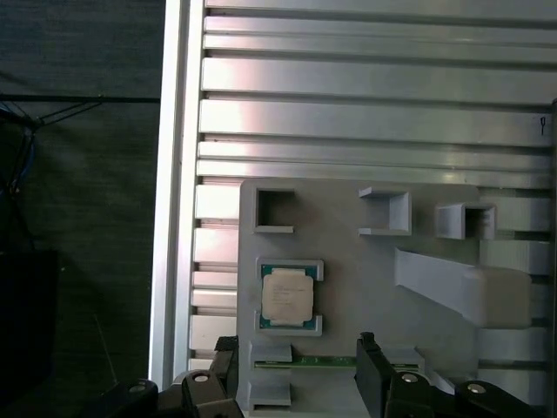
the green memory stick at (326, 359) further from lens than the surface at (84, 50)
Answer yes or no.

no

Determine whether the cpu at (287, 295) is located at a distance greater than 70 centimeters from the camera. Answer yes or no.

no

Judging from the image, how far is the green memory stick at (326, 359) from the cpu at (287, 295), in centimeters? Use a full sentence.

The distance separating the green memory stick at (326, 359) and the cpu at (287, 295) is roughly 6.6 centimeters.

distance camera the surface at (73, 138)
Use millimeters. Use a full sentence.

Seen from the camera, the surface at (73, 138) lies at a depth of 1187 millimeters.

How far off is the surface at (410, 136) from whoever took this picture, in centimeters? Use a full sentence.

The surface at (410, 136) lies at roughly 32.0 centimeters from the camera.

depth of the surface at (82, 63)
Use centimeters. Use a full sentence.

The surface at (82, 63) has a depth from the camera of 119.9 centimeters.

